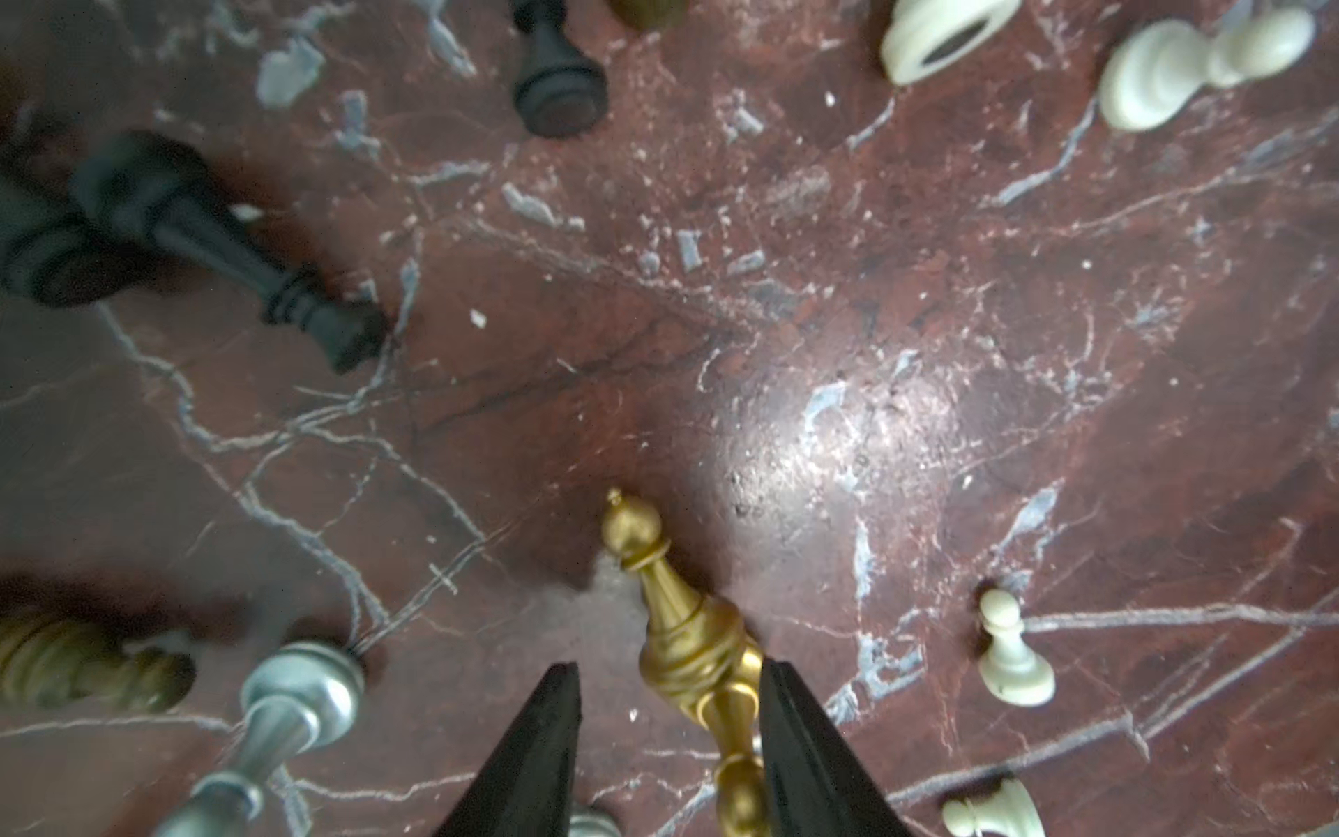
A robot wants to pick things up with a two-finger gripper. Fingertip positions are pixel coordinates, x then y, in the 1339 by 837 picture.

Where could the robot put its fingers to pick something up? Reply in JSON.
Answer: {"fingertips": [[890, 669], [1111, 620]]}

